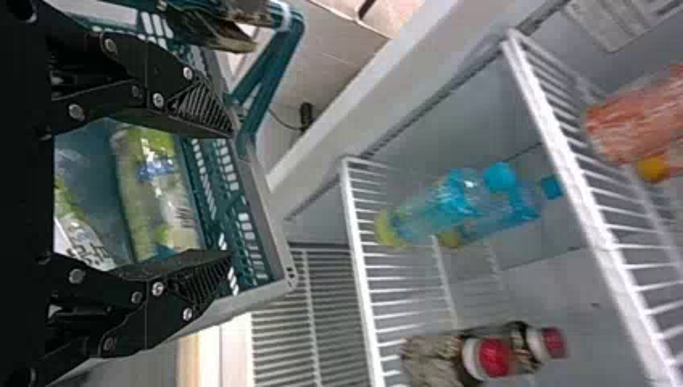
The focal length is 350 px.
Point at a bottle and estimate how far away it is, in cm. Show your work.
Position in the image: (451, 358)
Edge pixels: (401, 358), (511, 358)
Size in the image = 511 - 401 = 110 px
Actual size ≈ 13.1 cm
Depth = focal length · actual size / size in the image = 350 · 13.1 / 110 = 41.7 cm
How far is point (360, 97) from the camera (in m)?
0.439
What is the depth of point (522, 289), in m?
0.638
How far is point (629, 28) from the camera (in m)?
0.393
